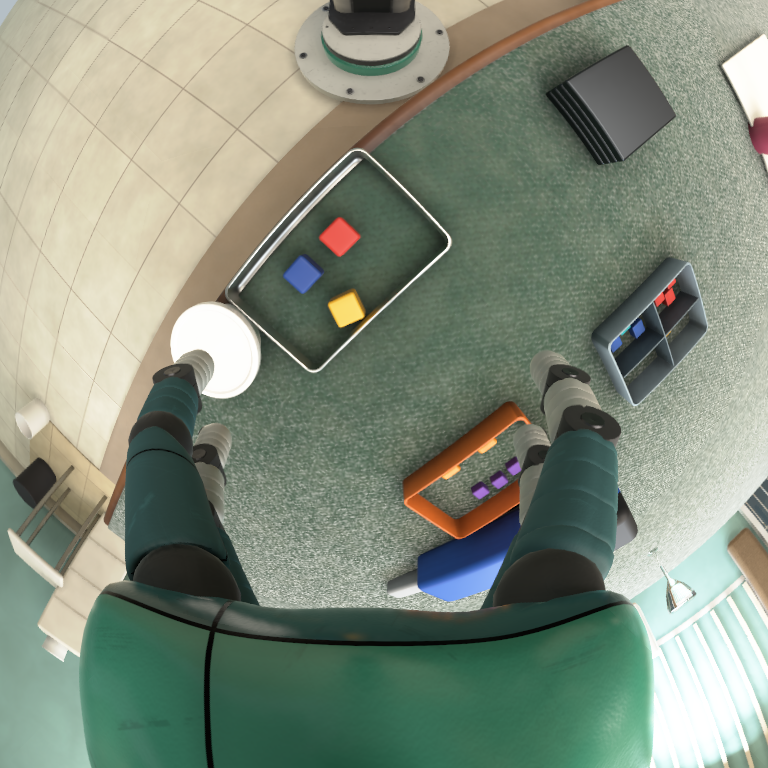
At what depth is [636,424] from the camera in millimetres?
373

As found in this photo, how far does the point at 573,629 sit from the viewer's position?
1.01 inches

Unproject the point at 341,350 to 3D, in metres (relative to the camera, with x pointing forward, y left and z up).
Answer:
(0.318, 0.041, 0.033)

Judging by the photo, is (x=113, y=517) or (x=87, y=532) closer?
(x=113, y=517)

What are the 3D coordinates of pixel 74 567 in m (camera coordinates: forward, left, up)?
(1.126, 1.868, -1.107)

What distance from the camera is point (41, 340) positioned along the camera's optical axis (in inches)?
40.54

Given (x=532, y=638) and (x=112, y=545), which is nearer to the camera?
(x=532, y=638)

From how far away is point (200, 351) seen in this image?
0.120m

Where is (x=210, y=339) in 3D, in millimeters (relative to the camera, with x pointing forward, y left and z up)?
(270, 158, 40)

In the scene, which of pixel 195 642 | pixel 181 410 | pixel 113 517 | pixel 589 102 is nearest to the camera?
pixel 195 642

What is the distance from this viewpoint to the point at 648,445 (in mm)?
393

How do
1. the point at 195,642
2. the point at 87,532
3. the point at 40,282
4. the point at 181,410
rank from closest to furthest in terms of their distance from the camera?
the point at 195,642
the point at 181,410
the point at 40,282
the point at 87,532

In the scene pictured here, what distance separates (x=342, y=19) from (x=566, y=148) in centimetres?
88.2

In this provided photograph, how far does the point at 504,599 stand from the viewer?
0.131 ft

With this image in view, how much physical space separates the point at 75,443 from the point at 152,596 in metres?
2.233

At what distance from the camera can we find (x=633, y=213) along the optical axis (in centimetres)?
25.0

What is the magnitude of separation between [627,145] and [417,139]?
0.645 feet

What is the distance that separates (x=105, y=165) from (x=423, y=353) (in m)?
1.438

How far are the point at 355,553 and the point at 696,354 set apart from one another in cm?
60.3

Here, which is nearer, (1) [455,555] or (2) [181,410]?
(2) [181,410]

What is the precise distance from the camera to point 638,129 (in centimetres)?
17.3

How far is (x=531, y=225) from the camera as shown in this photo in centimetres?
26.4

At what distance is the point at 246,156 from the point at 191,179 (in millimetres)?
213
